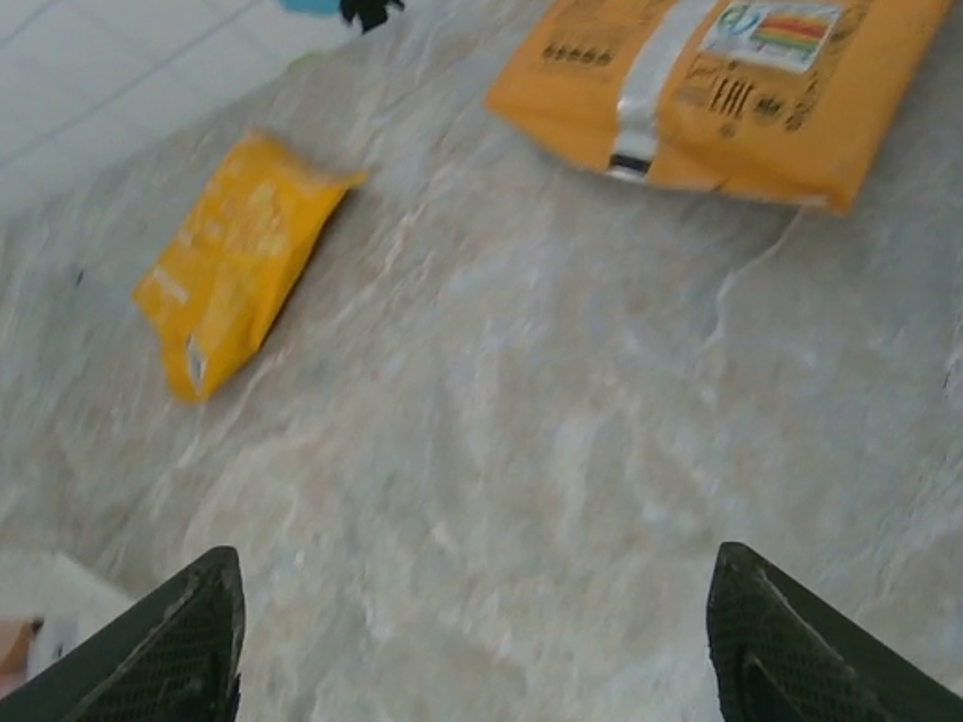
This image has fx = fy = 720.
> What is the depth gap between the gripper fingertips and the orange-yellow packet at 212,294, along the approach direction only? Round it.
0.26 metres
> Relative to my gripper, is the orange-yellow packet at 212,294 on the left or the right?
left
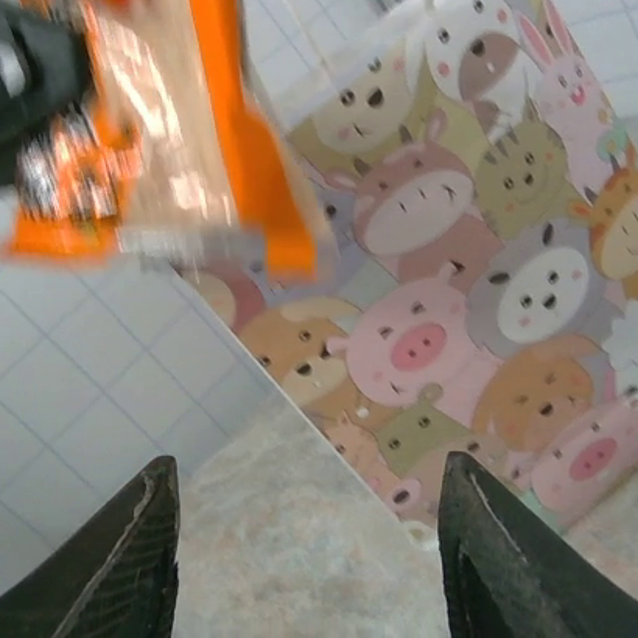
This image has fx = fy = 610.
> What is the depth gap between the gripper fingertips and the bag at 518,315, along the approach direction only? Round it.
0.17 metres
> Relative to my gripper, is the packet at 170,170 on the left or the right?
left
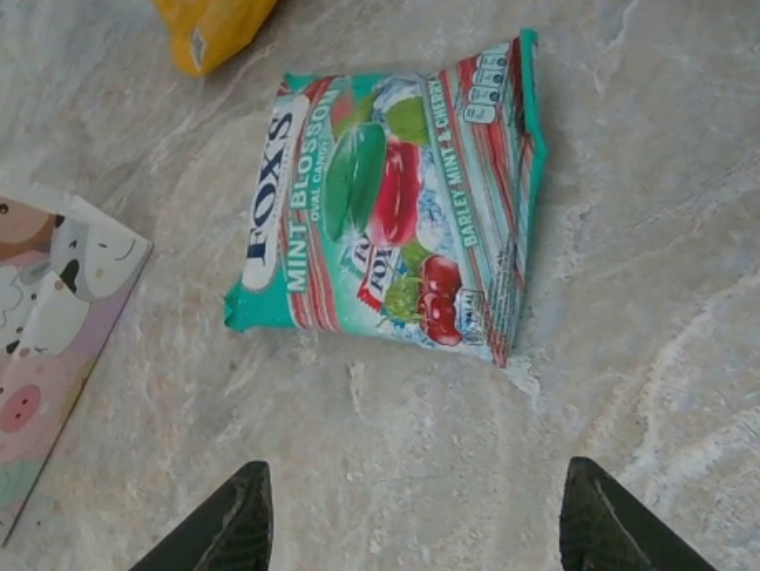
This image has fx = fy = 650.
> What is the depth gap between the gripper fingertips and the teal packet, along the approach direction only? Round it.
0.17 metres
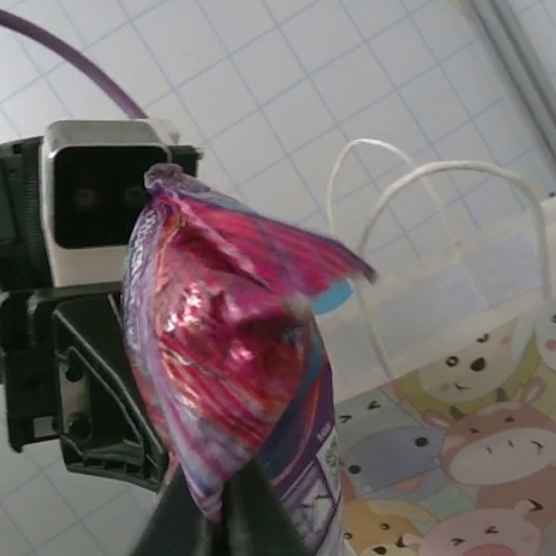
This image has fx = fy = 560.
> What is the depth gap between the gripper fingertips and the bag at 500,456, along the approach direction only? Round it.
0.12 metres
